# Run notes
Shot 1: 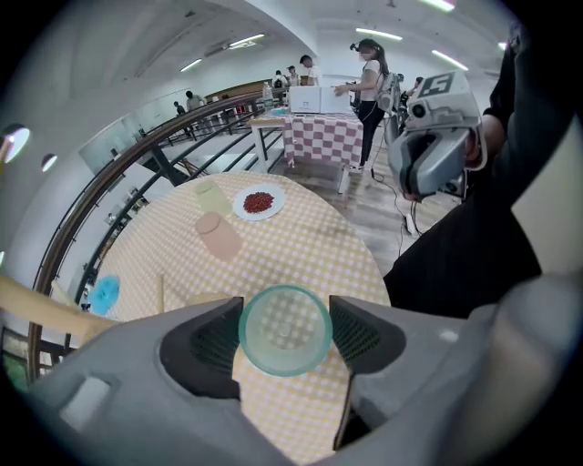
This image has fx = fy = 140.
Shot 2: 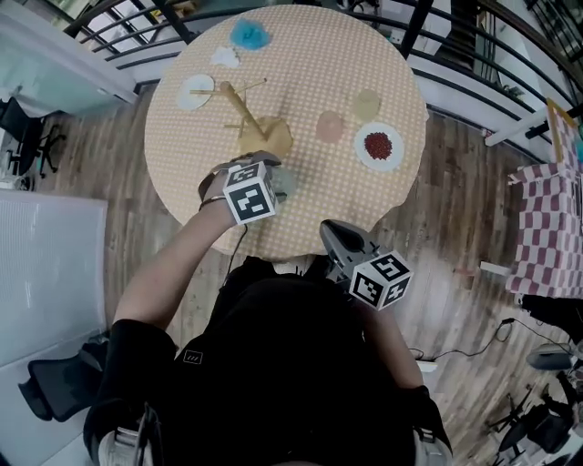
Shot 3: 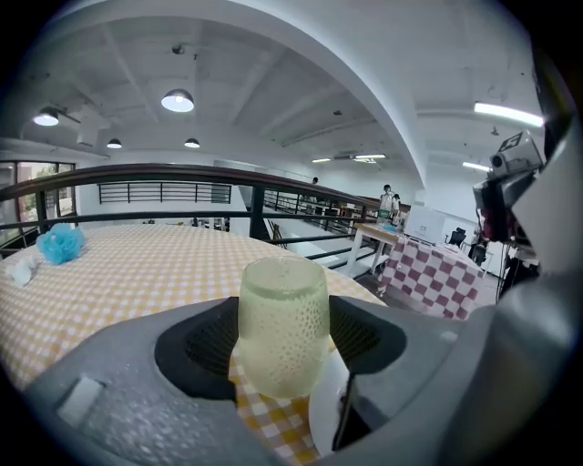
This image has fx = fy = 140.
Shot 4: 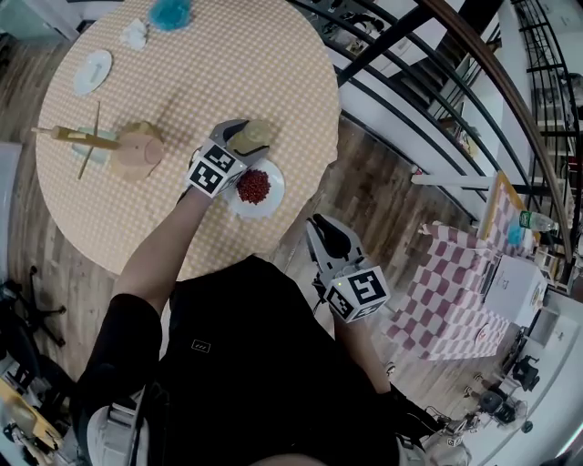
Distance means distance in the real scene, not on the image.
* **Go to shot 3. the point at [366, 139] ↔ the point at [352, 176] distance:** 210.1 cm
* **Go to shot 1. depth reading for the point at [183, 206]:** 42.0 cm
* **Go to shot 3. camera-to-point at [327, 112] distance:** 319.6 cm
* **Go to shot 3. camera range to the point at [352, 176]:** 590.7 cm
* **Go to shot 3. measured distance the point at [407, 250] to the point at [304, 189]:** 83.3 cm
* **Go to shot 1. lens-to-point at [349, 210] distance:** 137.3 cm
